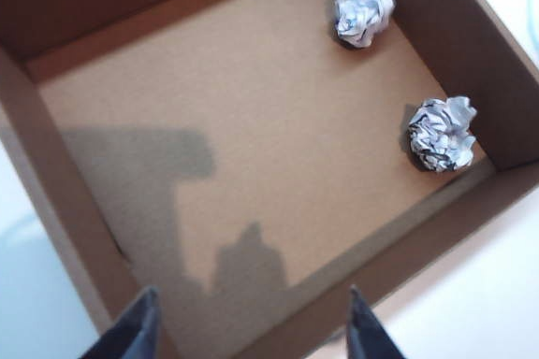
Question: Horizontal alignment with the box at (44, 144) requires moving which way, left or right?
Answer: left

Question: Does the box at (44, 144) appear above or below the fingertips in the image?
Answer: above

